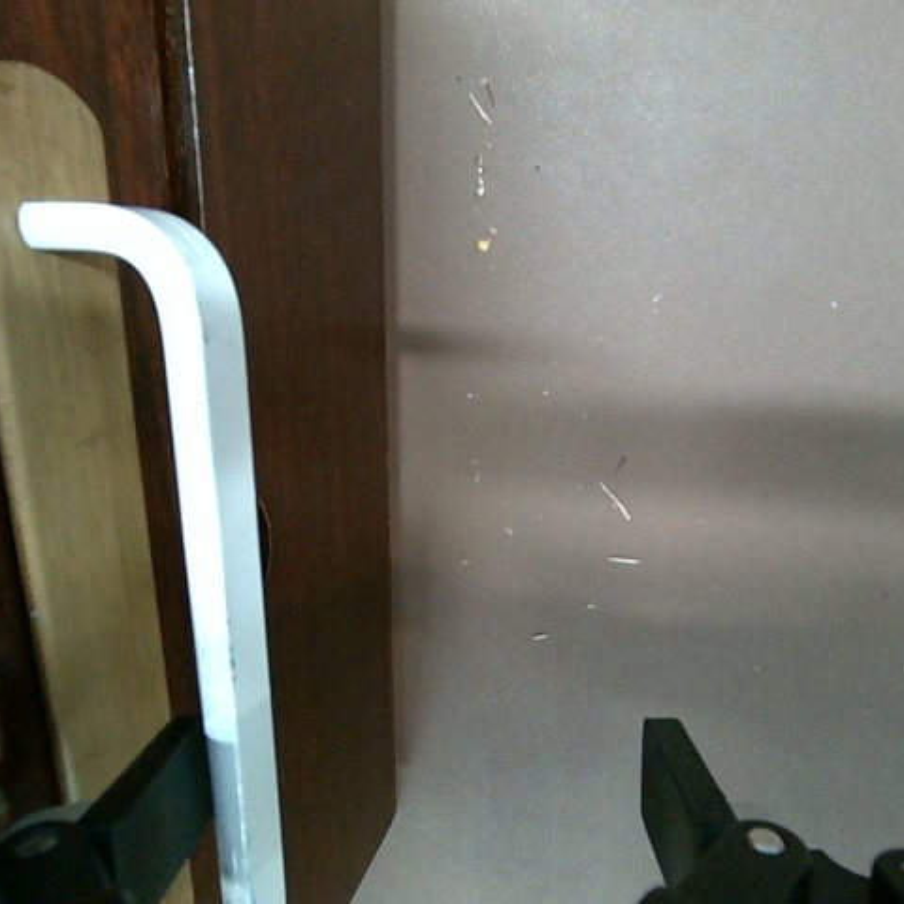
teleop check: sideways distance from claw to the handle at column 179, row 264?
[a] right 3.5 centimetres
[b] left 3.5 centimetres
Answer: [b] left 3.5 centimetres
